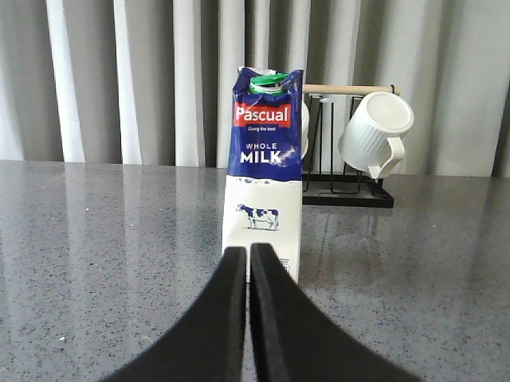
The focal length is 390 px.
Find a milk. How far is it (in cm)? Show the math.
Pixel: (263, 179)
Edges: (227, 172), (301, 176)
Apparent size = sqrt((301 - 227)**2 + (176 - 172)**2) = 74 px
Actual size ~ 6.4 cm
Distance = focal length * actual size / apparent size = 390 * 6.4 / 74 = 33.7 cm
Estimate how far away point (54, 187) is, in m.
0.626
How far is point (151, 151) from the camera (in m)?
0.776
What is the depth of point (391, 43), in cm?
73.1
